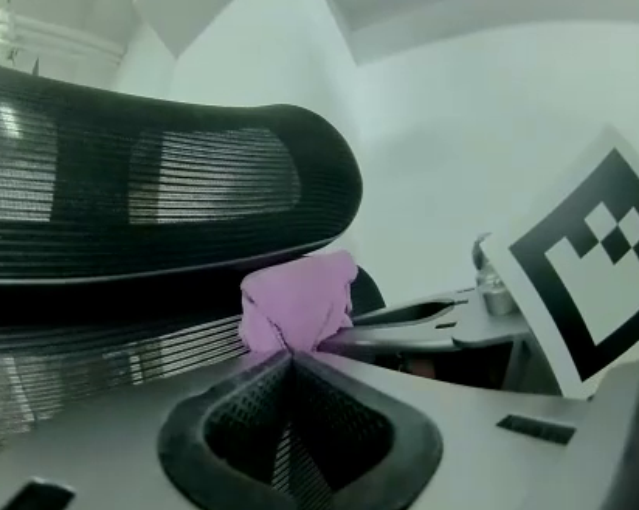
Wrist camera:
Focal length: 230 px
The spot at pixel 182,68 further away than the spot at pixel 425,67? (yes/no)
Answer: Yes
Estimate the true distance between the spot at pixel 404,420 and the spot at pixel 425,67.
Answer: Best guess: 502 millimetres.
From the camera, how far is the spot at pixel 391,109?
Answer: I'd estimate 380 millimetres.
What is the distance between the camera and the spot at pixel 438,262?
Answer: Maybe 382 millimetres.
Which is the more faraway one, the spot at pixel 475,141 or the spot at pixel 377,160?
Answer: Farther: the spot at pixel 377,160
the depth at the spot at pixel 404,420?
Answer: About 59 millimetres.
Length of the straight line joining the spot at pixel 475,141 and the spot at pixel 438,262?
Answer: My estimate is 205 millimetres.
Distance between the spot at pixel 377,160 and the spot at pixel 182,68 please
Answer: Best guess: 543 millimetres.
